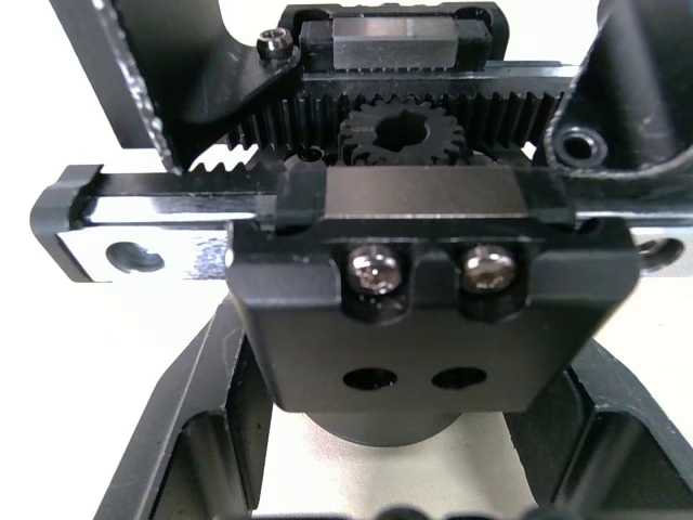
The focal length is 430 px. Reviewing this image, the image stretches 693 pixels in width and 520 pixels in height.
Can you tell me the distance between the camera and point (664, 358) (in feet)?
0.32

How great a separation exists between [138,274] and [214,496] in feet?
0.12

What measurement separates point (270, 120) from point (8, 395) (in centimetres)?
9.2

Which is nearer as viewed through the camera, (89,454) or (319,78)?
(319,78)

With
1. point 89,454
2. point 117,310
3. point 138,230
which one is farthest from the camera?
point 117,310

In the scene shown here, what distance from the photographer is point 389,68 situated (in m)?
0.07

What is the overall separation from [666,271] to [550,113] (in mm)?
28

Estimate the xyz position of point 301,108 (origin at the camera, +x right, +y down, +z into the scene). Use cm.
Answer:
(-0.7, -2.3, 6.5)

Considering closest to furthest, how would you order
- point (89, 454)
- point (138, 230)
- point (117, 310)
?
1. point (138, 230)
2. point (89, 454)
3. point (117, 310)

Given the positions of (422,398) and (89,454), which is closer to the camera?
(422,398)

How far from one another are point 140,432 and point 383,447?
0.173 feet

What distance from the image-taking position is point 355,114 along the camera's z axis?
0.201 ft

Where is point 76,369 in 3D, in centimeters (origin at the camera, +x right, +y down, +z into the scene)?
(-6.6, 2.7, 10.2)

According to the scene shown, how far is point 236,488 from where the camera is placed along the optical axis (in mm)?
65

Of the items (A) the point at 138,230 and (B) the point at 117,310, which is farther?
(B) the point at 117,310

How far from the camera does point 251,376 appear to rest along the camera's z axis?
6.6 centimetres

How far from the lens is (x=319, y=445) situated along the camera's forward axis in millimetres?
94

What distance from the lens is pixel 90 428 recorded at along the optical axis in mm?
93

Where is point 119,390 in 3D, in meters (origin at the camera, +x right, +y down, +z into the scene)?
(-0.053, 0.031, 0.098)

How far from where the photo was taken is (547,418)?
2.67 inches

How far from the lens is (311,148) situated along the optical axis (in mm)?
75

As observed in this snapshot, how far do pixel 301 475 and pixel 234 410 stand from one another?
0.130 feet
